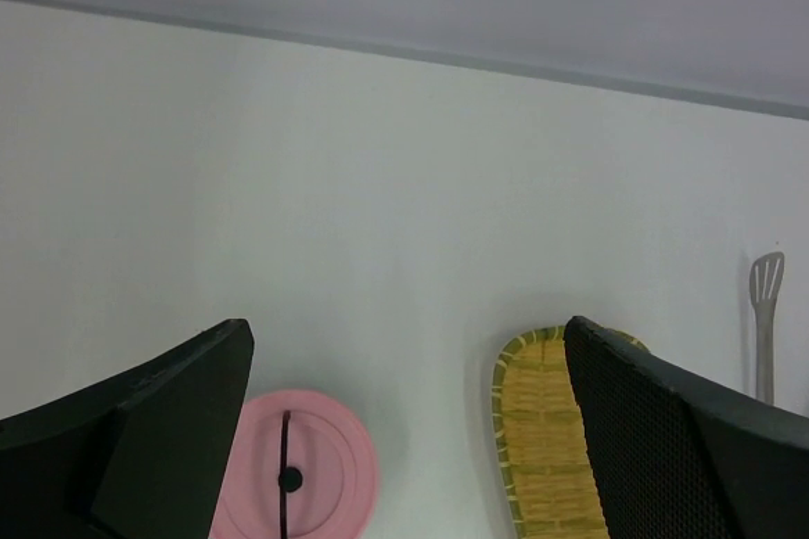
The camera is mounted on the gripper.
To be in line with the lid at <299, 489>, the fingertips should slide 7.1cm to the left.
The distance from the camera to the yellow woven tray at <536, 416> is 48.1cm.
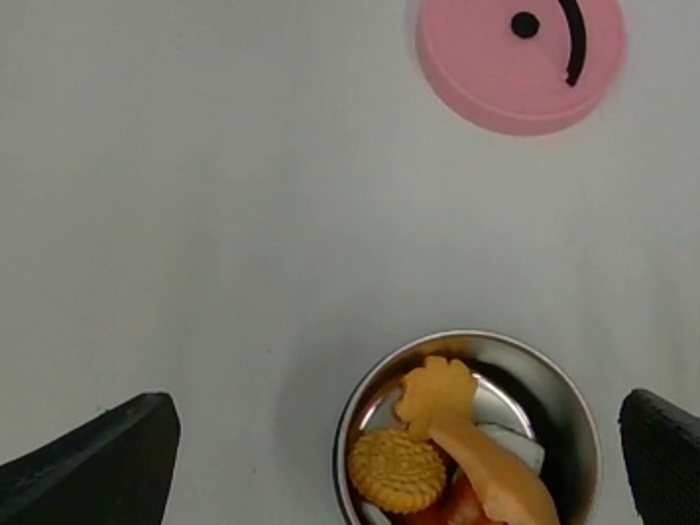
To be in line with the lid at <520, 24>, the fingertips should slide 7.2cm to the right.
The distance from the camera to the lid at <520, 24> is 44.3cm.
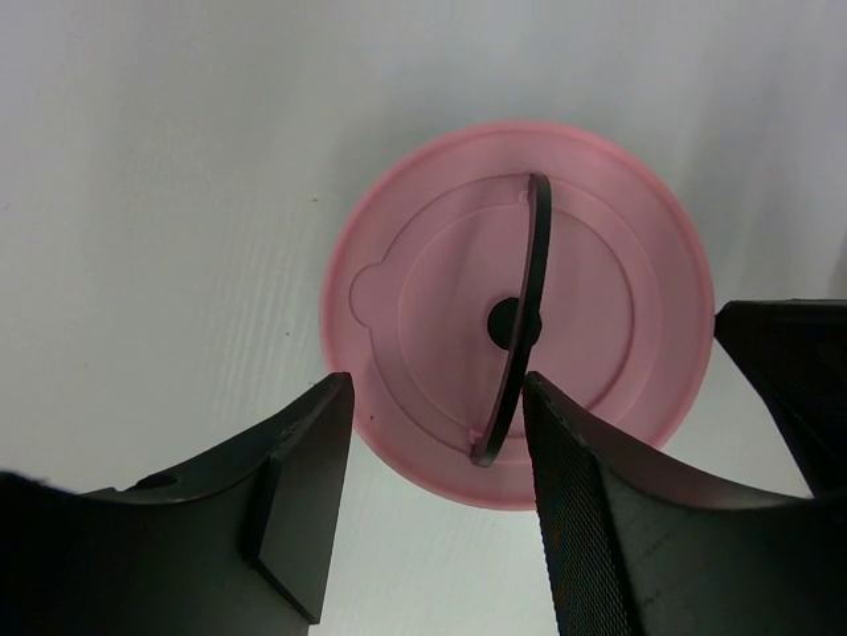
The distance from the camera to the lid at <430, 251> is 16.1cm.
